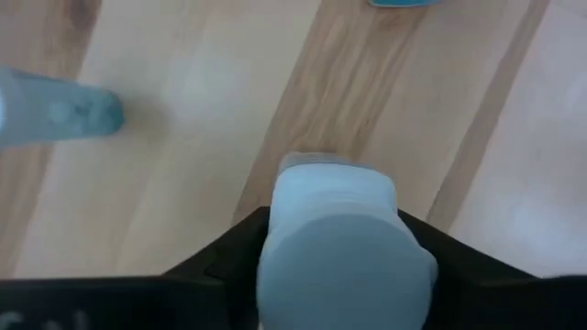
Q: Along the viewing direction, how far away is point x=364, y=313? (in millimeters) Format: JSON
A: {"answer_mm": 64}
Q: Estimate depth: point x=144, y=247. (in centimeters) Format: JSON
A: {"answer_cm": 14.6}
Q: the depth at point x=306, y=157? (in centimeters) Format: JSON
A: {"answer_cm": 13.7}
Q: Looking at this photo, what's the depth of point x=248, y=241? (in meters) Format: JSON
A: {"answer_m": 0.076}
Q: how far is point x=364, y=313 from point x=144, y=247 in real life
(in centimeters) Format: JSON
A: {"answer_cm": 12.1}
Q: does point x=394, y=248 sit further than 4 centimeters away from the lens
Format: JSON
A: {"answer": true}
